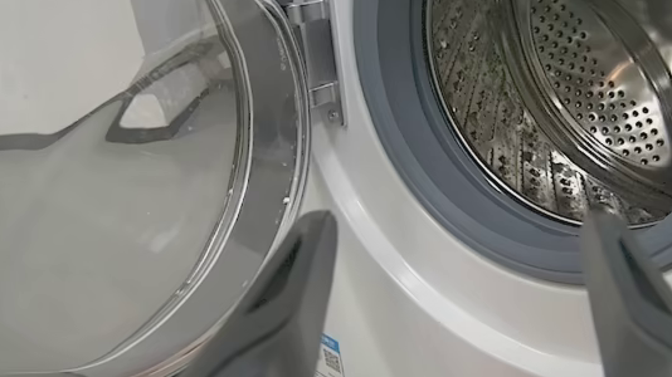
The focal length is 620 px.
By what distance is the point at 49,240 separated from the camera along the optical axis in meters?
0.382

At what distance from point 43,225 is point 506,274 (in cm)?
32.7

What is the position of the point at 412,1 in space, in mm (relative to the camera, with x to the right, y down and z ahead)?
(63, -161, 524)

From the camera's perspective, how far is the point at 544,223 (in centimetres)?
50.5

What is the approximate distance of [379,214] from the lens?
58.3 centimetres

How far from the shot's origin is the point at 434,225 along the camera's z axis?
0.538 meters

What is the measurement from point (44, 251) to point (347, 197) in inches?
10.98

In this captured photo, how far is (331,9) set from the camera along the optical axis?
20.97 inches

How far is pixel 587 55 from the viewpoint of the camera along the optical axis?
0.725 meters

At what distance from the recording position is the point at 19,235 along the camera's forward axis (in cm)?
37.0

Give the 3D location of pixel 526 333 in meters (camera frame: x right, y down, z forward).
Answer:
(0.155, 0.121, 0.497)

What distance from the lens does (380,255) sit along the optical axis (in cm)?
58.4

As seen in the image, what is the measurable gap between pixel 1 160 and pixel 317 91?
0.863 ft

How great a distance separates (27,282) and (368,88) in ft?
0.954

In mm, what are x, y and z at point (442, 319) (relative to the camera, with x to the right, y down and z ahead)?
(93, 118, 547)

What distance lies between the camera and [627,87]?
699 millimetres
